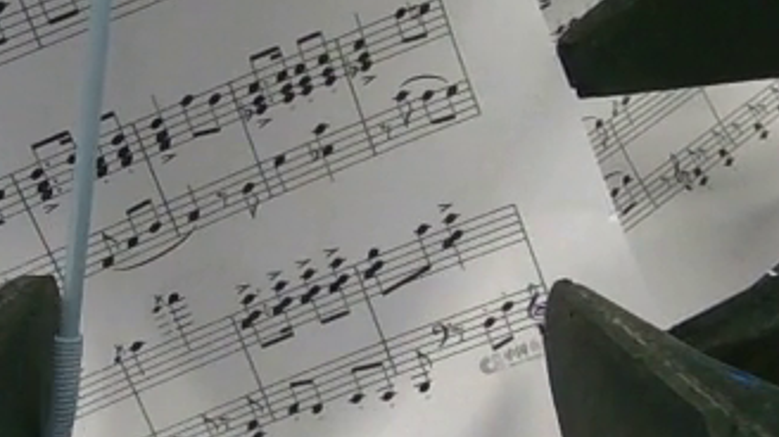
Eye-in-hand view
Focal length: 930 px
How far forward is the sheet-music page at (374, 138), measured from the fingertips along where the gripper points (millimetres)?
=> 27 millimetres
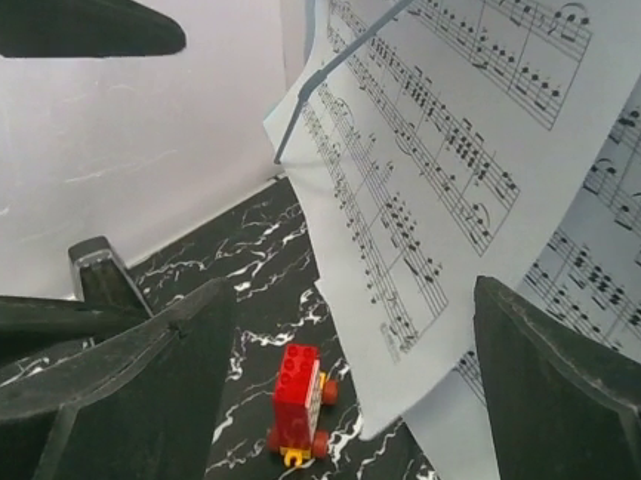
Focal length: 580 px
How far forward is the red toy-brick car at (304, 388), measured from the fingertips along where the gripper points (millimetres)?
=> 153 millimetres
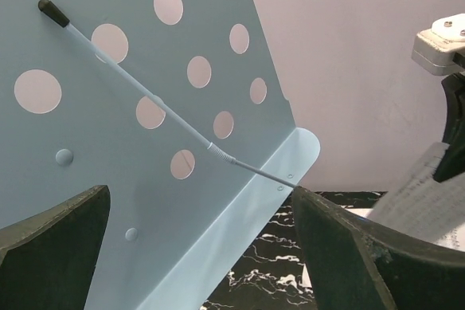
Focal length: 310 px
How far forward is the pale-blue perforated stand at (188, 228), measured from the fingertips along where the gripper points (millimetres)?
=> 13 millimetres
